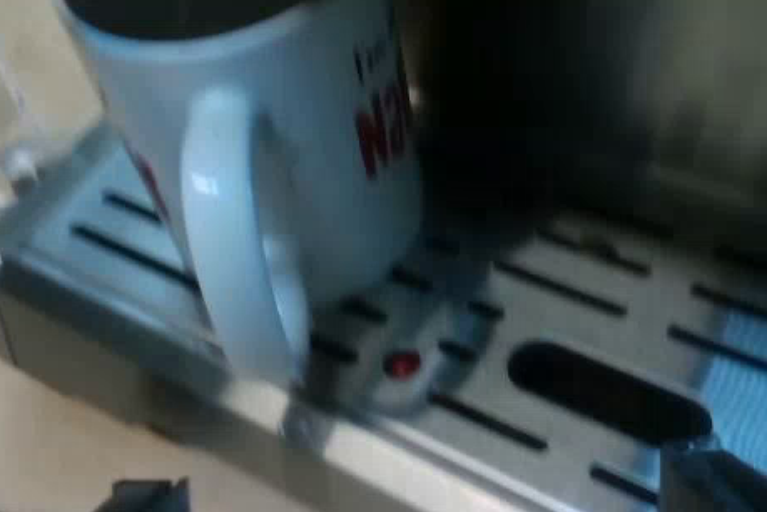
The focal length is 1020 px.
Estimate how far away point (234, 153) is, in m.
0.224
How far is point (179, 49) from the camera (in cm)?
22.8
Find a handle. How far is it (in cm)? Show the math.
Pixel: (234, 178)
Endpoints: (223, 89), (260, 376)
Size in pixels = √((260 − 223)² + (376 − 89)²) = 289 px
Physical size ≈ 6.9 cm
Depth = focal length × physical size ÷ size in pixels = 1020 × 6.9 ÷ 289 = 24.4 cm
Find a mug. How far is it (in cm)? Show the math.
Pixel: (228, 10)
Endpoints: (138, 170), (400, 50)
Size in pixels = √((400 − 138)² + (170 − 50)²) = 288 px
Physical size ≈ 7.5 cm
Depth = focal length × physical size ÷ size in pixels = 1020 × 7.5 ÷ 288 = 26.6 cm
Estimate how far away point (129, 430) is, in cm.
35.4
